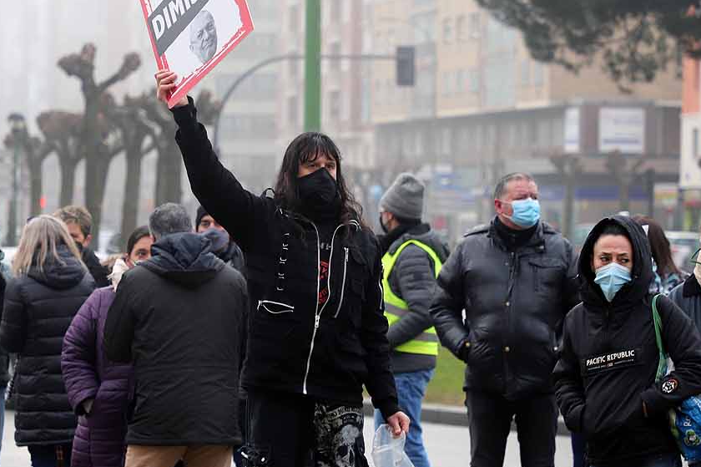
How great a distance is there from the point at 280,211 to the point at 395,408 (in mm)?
859

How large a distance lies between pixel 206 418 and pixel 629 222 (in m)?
2.34

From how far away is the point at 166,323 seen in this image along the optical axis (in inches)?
580

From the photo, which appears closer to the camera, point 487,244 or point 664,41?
point 487,244

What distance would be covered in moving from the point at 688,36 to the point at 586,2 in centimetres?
174

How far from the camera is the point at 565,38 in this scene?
59.9 metres

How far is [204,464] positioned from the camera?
1501 centimetres

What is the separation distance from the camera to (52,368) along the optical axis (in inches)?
688

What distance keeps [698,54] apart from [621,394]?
44725 millimetres

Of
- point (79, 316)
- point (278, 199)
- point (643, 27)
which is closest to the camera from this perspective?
point (278, 199)

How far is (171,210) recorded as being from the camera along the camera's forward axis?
604 inches

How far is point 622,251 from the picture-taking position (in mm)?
13038

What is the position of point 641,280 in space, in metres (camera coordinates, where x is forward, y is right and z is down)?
(13.12, 1.03, 0.16)

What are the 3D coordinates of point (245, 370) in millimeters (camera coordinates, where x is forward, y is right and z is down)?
(13118, -369, 482)

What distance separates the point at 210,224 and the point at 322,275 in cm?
637

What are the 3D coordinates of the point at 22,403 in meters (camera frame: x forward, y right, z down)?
(17.49, -1.54, 0.80)

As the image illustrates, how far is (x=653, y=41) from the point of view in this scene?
6142 centimetres

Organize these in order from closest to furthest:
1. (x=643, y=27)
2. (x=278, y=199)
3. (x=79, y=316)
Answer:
1. (x=278, y=199)
2. (x=79, y=316)
3. (x=643, y=27)

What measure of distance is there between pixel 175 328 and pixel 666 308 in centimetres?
240

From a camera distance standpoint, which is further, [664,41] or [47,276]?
[664,41]

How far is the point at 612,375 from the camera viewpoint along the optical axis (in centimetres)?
1317

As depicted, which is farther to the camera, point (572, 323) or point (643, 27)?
point (643, 27)

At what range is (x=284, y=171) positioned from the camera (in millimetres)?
13037
